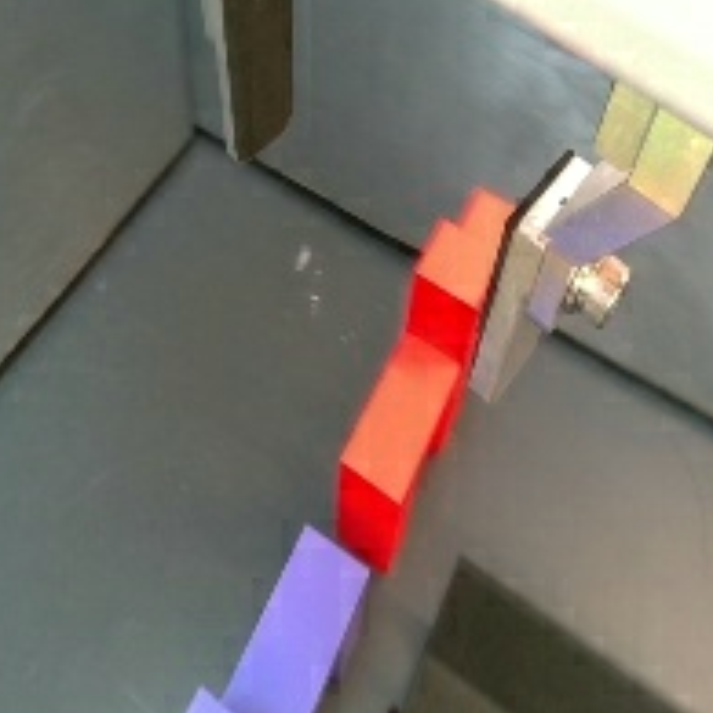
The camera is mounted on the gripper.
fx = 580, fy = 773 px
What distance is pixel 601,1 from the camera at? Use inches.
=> 2.5
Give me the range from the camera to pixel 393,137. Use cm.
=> 38.7
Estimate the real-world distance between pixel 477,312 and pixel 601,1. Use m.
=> 0.189
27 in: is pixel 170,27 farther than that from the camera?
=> no
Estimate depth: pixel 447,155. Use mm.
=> 376
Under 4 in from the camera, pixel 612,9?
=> yes
